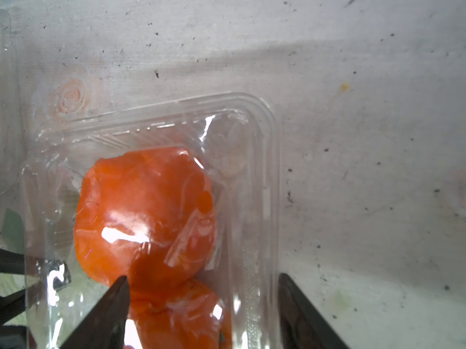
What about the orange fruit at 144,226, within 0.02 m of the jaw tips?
no

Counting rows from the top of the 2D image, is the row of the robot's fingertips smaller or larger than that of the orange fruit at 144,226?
larger

